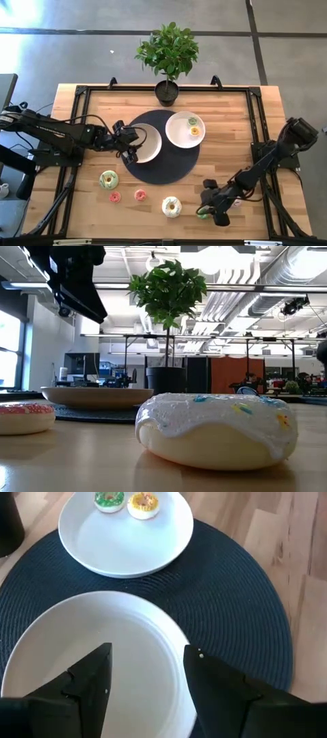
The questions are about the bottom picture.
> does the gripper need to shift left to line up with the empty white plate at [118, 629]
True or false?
True
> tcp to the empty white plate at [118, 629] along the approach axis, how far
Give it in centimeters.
Roughly 15.1 cm.
